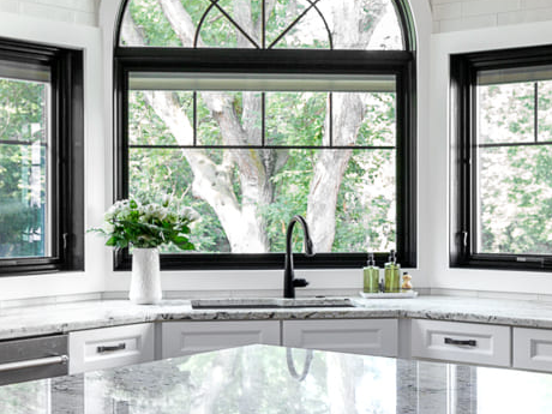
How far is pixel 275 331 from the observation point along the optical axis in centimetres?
408

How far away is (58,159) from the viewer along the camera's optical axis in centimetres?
462

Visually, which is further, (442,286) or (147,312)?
(442,286)

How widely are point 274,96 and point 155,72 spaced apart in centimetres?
57

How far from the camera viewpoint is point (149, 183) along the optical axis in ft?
15.8

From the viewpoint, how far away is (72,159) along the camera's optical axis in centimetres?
462

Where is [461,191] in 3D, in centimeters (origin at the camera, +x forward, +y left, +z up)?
(486, -89, 7)

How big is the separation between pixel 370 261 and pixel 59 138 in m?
1.54

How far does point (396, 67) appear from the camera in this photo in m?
4.88

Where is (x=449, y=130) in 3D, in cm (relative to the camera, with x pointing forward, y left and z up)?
(482, -83, 36)

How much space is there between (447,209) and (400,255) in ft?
1.03

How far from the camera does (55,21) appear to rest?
451cm

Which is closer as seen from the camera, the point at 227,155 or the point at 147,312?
the point at 147,312

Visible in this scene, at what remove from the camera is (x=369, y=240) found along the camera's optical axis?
4.92 metres

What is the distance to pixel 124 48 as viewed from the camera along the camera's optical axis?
4.71 metres

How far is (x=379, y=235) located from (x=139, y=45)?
1.46 metres

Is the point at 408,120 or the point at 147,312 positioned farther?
the point at 408,120

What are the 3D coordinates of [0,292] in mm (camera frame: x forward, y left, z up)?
(4262, 1163, -361)

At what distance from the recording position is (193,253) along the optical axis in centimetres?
478

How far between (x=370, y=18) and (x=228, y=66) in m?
0.74

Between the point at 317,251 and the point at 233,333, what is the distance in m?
0.96
